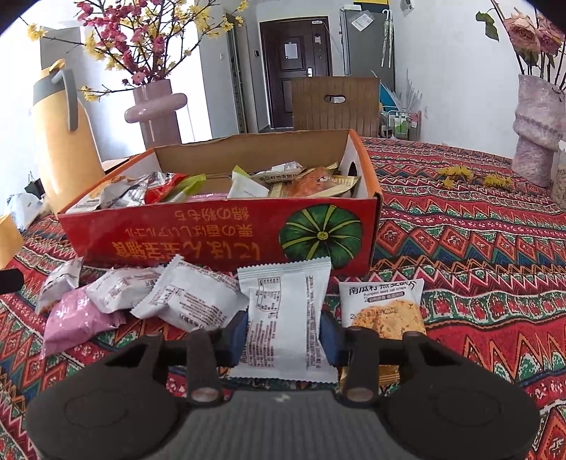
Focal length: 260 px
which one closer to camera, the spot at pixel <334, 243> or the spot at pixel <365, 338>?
the spot at pixel <365, 338>
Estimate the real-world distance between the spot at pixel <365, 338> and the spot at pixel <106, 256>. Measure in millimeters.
~263 mm
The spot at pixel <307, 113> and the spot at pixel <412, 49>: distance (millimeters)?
~1447 mm
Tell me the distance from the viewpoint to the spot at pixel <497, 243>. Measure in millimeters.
~213 mm
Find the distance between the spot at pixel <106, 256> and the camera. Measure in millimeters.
~233 mm
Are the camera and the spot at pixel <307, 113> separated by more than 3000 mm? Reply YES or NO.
NO
